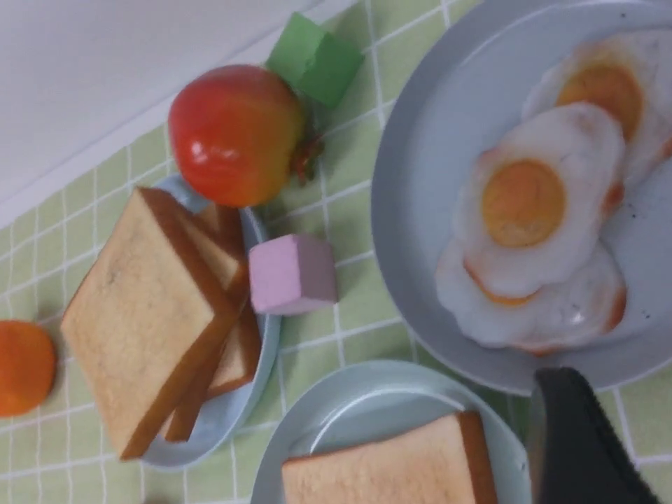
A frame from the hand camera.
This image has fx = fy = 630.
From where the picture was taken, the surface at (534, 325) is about 0.271 metres away.
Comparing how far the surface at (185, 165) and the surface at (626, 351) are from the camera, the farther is the surface at (185, 165).
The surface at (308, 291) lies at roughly 0.337 metres from the camera.
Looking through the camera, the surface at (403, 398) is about 0.316 metres away.
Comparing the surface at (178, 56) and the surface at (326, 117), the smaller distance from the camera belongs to the surface at (326, 117).
